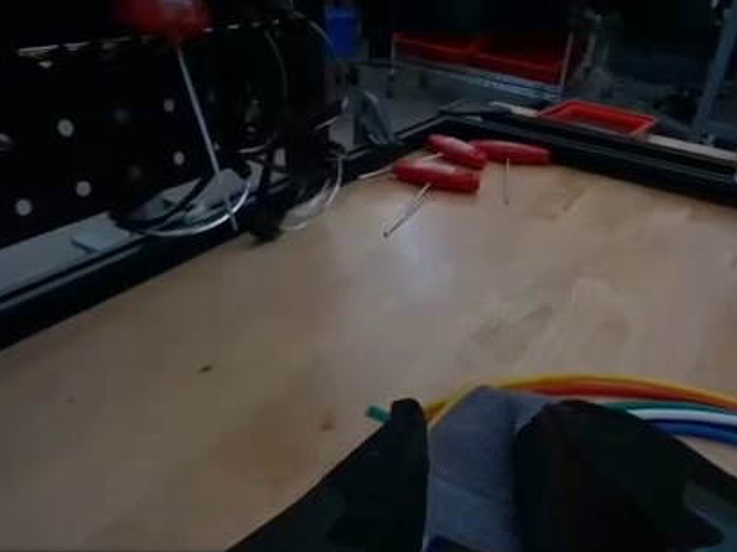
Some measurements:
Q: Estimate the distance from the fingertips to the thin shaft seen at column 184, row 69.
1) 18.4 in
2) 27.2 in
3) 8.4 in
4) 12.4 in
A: 4
